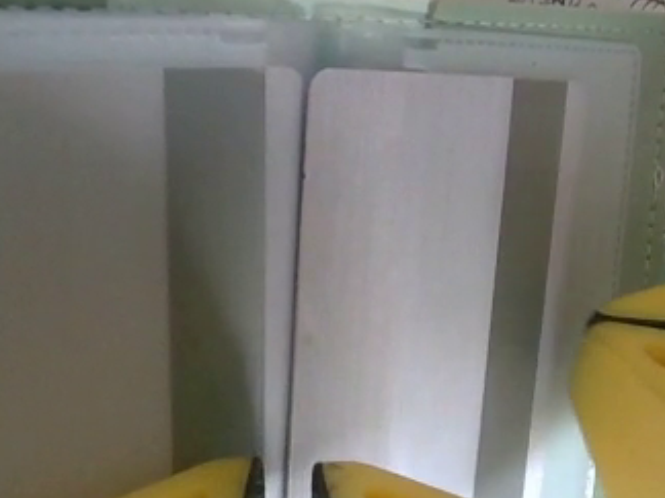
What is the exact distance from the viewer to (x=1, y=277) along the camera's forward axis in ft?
0.25

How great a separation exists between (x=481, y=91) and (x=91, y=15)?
0.185 ft

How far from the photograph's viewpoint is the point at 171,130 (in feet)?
0.28

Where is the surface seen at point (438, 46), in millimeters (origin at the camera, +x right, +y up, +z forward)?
(14, 27, 107)

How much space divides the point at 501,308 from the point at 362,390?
0.093ft

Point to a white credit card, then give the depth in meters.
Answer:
(401, 267), 0.110 meters

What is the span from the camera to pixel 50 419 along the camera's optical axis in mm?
83

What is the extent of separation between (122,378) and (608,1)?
10.2 centimetres

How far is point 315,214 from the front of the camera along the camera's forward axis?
0.326 feet

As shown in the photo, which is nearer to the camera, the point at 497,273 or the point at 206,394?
the point at 206,394

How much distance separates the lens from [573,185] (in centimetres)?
13.2

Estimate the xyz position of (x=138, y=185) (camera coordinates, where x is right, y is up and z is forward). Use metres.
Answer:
(-0.021, 0.007, 0.084)

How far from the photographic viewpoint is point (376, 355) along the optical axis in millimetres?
111

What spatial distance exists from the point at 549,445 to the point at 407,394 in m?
0.04

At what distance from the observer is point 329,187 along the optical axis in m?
0.10

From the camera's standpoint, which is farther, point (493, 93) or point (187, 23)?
point (493, 93)

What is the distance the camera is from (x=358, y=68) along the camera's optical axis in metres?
0.10
